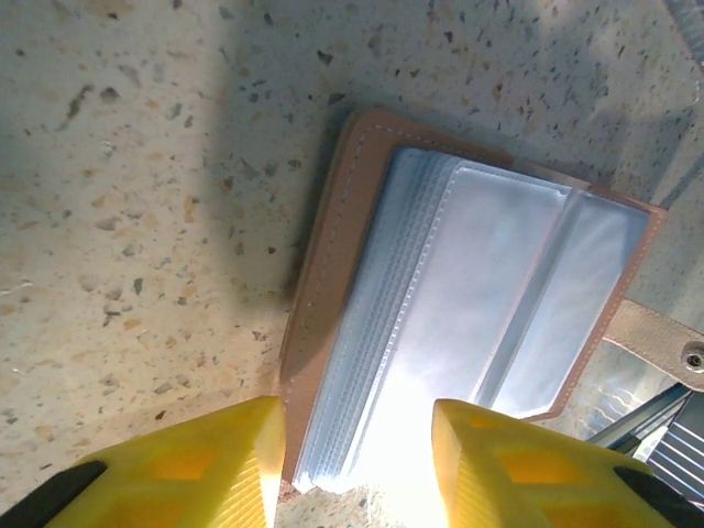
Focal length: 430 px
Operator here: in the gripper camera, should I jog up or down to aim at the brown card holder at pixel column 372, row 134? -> up
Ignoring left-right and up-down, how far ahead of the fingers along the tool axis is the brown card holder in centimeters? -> 1.8 cm
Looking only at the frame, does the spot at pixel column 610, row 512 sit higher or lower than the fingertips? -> lower
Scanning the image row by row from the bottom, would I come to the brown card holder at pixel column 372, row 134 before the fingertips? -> no
